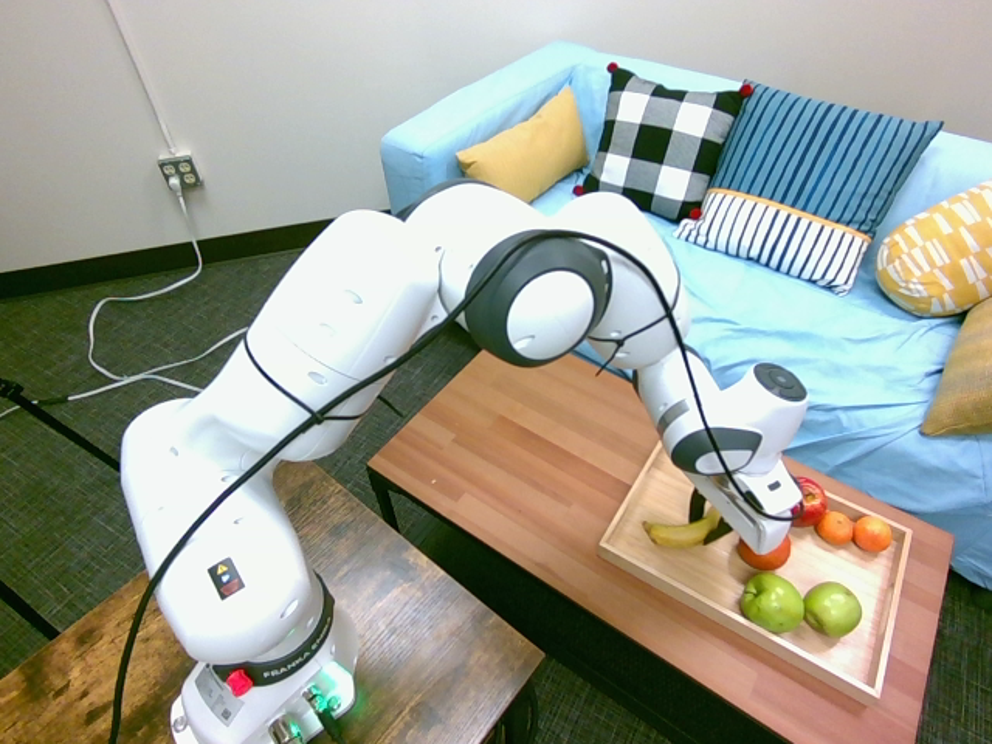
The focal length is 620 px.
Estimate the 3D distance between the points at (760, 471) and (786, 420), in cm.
9.7
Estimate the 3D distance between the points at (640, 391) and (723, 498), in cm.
21.9
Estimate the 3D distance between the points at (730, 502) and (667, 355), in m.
0.402
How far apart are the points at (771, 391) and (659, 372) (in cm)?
21.2
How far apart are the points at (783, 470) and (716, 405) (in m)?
0.168
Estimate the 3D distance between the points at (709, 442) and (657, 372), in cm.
17.9
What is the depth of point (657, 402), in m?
0.799
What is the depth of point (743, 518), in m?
0.873
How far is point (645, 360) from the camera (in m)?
0.587
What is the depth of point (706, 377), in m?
0.805
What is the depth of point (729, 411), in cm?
74.4
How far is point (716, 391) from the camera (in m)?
0.788
